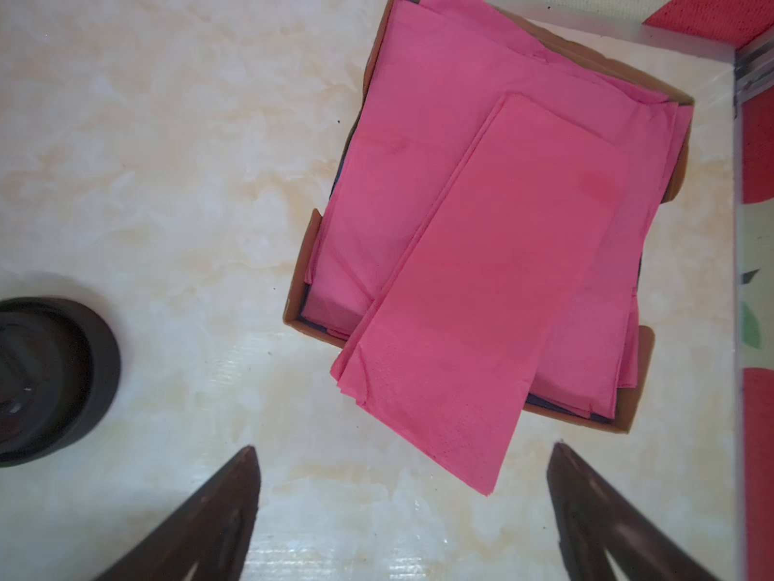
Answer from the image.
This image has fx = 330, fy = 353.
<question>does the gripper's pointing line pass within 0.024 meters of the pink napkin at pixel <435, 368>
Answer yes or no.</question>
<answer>no</answer>
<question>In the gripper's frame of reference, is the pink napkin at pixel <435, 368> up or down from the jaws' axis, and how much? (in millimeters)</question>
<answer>Shift 30 millimeters down.</answer>
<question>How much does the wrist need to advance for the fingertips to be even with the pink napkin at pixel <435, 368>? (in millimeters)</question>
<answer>71 millimeters from the fingertips.</answer>
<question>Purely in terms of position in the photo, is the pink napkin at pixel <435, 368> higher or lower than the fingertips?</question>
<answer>The pink napkin at pixel <435, 368> is higher in the photo.</answer>
